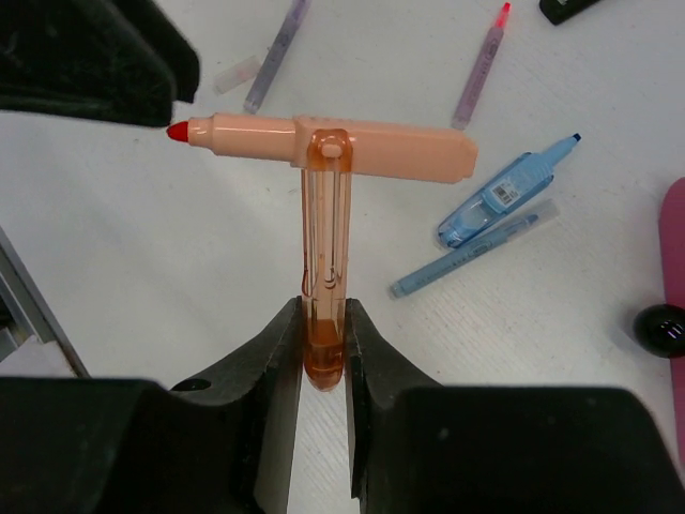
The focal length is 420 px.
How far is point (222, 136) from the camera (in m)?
0.101
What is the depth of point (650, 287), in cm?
26.2
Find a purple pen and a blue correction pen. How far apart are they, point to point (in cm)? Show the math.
Purple pen: pixel (490, 45), depth ≈ 30.1 cm
Blue correction pen: pixel (529, 174), depth ≈ 27.4 cm
Offset across the image ≈ 10.0 cm
Depth offset = 30.1 - 27.4 = 2.7 cm
Total distance = √(offset across the image² + depth offset²) = √(10.0² + 2.7²) = 10.4 cm
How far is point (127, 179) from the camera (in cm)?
33.7
